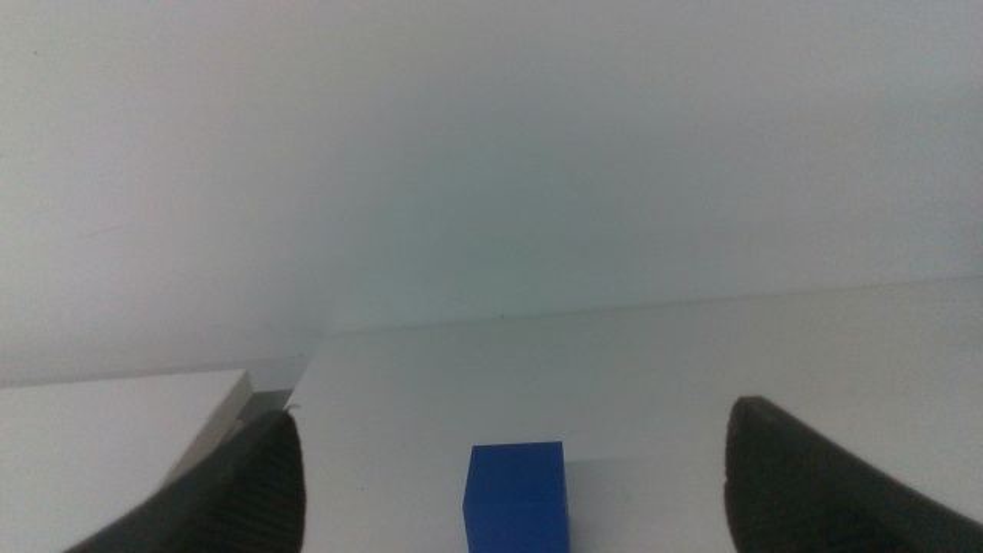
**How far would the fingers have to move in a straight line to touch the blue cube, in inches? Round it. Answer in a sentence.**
It's 9 inches.

